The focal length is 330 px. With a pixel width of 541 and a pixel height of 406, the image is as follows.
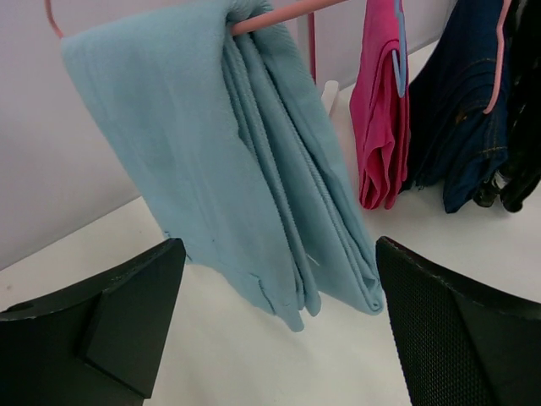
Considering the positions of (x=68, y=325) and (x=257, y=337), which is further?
(x=257, y=337)

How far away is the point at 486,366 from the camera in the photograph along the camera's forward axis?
0.069 meters

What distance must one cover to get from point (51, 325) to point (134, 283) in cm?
3.6

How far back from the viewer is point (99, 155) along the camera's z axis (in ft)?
1.824

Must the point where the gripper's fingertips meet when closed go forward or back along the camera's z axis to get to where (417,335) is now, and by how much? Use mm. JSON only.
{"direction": "back", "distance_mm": 44}

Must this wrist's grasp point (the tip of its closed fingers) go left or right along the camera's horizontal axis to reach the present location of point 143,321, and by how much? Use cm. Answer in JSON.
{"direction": "left", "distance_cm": 4.4}

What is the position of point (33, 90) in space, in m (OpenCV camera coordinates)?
(-0.334, -0.156, 0.452)

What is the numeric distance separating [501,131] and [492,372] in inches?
13.83

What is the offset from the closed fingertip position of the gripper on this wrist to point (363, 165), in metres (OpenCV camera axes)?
(0.115, -0.069, 0.282)

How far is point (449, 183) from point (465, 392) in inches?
16.19

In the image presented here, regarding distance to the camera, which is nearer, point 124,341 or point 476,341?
point 476,341

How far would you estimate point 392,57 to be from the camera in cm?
33.4

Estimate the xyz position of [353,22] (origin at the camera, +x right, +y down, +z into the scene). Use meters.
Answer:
(0.159, -0.365, 0.660)

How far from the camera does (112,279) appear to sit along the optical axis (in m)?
0.096

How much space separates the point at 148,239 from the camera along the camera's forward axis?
567mm

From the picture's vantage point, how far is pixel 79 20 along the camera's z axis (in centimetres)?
43.1

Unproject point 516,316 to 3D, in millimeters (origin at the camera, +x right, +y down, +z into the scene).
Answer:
(47, 22, 63)

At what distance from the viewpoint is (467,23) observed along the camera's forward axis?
1.206ft

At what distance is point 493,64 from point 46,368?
40.8 centimetres

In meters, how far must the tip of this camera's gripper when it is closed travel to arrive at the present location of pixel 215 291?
0.365

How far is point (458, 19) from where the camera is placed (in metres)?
0.387

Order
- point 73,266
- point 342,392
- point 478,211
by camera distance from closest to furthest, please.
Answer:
1. point 342,392
2. point 478,211
3. point 73,266

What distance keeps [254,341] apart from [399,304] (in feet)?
1.148

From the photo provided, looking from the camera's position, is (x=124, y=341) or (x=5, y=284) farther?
(x=5, y=284)

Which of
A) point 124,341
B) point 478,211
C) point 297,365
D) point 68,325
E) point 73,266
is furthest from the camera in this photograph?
point 73,266

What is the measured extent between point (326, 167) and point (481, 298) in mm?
124

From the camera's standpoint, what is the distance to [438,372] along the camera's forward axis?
0.091 meters
